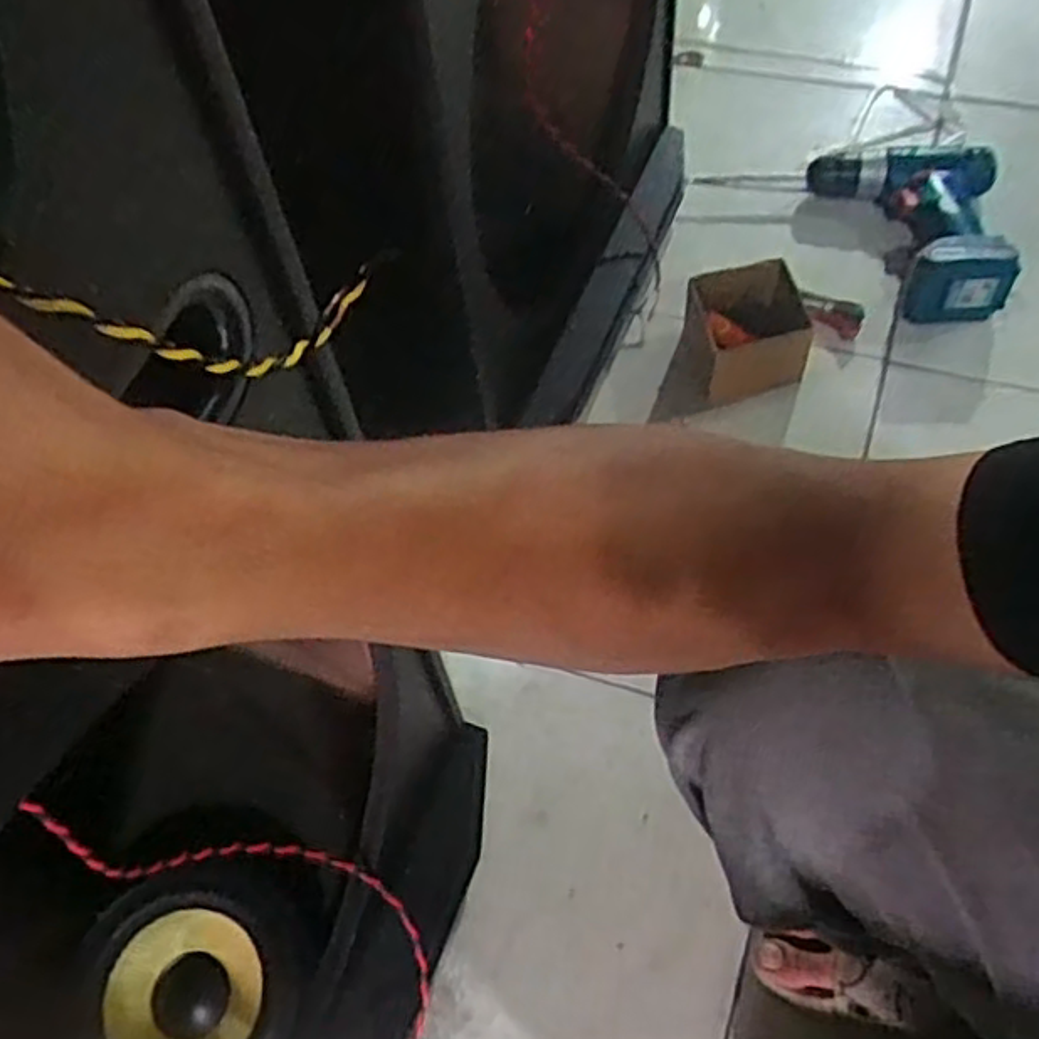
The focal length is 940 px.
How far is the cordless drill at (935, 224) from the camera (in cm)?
98.9
